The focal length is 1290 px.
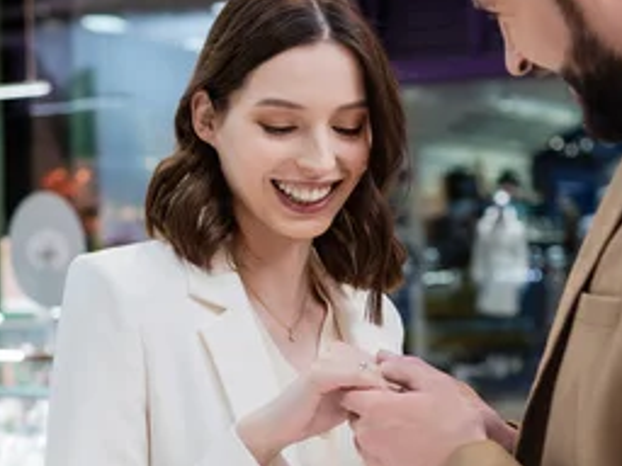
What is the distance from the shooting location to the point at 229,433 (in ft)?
4.17

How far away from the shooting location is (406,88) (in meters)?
6.82

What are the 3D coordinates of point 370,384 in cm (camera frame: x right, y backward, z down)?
(5, -110, 13)

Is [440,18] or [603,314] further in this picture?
[440,18]

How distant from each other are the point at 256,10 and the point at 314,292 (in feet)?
1.22

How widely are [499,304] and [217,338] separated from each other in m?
5.62

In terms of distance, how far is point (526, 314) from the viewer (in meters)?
6.91

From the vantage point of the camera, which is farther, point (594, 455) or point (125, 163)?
point (125, 163)

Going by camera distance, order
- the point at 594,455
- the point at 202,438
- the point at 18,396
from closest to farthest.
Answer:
1. the point at 594,455
2. the point at 202,438
3. the point at 18,396

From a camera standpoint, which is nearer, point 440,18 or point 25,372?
point 25,372

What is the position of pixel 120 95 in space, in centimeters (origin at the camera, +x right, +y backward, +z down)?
(-95, -665, -69)

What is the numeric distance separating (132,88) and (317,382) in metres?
5.60

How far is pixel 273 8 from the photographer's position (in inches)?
58.3

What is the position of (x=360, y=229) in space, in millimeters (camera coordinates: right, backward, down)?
(64, -1659, -5)

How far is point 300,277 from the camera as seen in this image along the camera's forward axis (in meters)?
1.63

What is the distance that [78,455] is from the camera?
1340 mm

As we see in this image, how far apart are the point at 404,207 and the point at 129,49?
1.60 metres

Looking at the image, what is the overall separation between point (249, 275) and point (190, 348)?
7.3 inches

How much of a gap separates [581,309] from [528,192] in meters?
6.09

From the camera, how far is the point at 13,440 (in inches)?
148

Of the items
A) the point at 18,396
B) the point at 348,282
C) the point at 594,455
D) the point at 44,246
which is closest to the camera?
the point at 594,455

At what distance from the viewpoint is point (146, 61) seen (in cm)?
661

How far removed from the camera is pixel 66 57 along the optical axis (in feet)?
22.4
